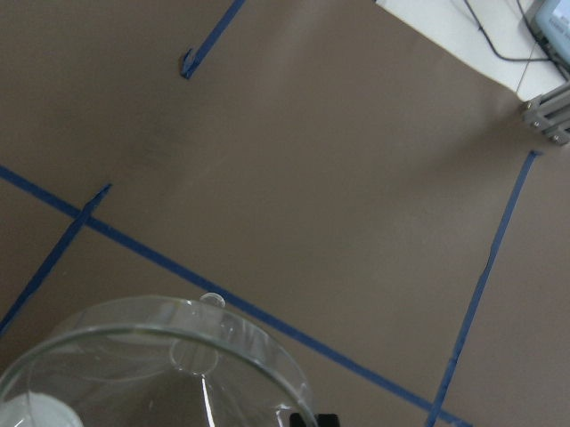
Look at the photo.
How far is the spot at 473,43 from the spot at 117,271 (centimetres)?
Roughly 63.9 cm.
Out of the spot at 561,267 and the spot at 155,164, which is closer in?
The spot at 155,164, it seems.
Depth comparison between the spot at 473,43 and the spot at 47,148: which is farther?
The spot at 473,43 sits farther back.
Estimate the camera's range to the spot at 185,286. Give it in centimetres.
Approximately 39.4 cm.
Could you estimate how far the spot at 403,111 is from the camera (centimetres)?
It's roughly 48.7 cm from the lens.
